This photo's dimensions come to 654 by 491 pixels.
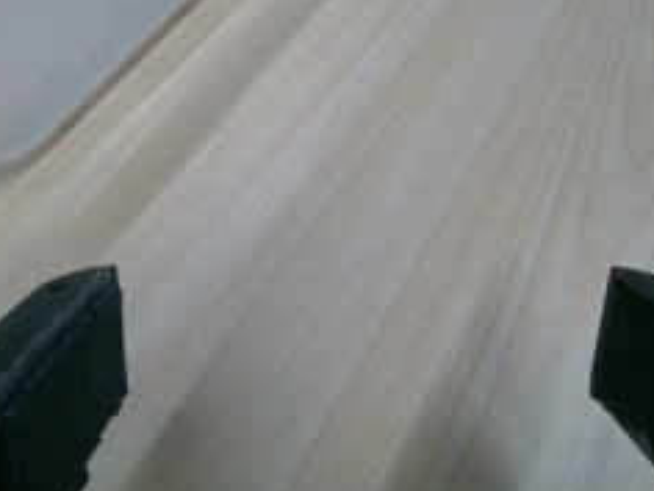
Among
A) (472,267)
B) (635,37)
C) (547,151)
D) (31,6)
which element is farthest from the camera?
(635,37)

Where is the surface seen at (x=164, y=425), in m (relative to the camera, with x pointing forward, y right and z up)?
(0.116, -0.032, -0.035)

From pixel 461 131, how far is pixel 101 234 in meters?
0.095

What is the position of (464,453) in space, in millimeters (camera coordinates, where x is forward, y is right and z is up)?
(119, 27, -41)

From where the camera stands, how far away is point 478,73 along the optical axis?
173 mm

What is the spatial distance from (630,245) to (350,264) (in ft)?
0.227

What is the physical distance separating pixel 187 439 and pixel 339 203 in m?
0.065

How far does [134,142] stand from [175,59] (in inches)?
1.20

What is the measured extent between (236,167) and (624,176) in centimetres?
10.0

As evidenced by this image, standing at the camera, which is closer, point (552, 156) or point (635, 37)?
point (552, 156)

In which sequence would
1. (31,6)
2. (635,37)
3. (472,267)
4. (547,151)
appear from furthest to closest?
(635,37) > (547,151) > (472,267) > (31,6)

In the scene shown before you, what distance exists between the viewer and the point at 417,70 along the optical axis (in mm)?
172

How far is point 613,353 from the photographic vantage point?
0.091 metres

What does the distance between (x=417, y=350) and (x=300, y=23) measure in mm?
104

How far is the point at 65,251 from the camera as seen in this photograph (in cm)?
13.3

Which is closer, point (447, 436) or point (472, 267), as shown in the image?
point (447, 436)

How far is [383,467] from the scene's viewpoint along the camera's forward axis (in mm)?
116

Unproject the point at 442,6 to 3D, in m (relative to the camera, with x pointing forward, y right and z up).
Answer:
(0.187, 0.035, 0.073)

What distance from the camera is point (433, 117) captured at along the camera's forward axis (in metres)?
0.163

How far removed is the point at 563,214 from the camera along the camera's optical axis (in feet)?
0.495

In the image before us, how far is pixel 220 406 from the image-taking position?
0.119m

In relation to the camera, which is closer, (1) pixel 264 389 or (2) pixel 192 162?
(1) pixel 264 389

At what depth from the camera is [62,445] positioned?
0.237 feet
